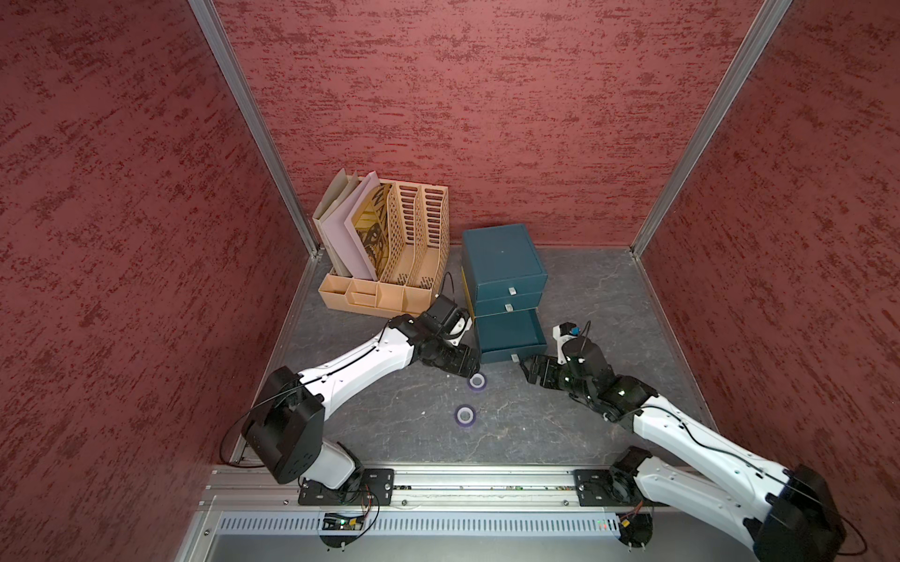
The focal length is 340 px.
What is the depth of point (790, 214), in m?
0.698
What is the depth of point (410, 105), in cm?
88.0
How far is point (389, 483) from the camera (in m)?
0.756
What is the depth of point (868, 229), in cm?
56.3
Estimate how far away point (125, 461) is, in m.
0.571
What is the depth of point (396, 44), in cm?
77.0
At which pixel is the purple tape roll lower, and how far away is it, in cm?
(465, 415), 85.7 cm
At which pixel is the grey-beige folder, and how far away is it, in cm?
(341, 189), 94.7 cm
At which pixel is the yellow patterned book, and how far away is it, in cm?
(372, 219), 99.1 cm
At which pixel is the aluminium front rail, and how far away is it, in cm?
(428, 501), 74.8 cm
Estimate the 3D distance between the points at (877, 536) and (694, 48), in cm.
98.9
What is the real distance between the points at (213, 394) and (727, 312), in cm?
125.0
